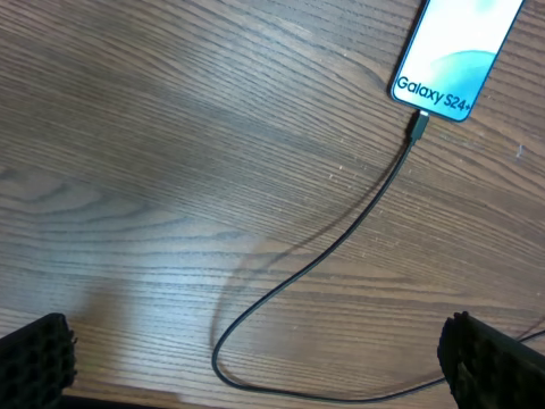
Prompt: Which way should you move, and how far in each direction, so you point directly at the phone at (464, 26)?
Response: Right by 161 mm / up by 72 mm

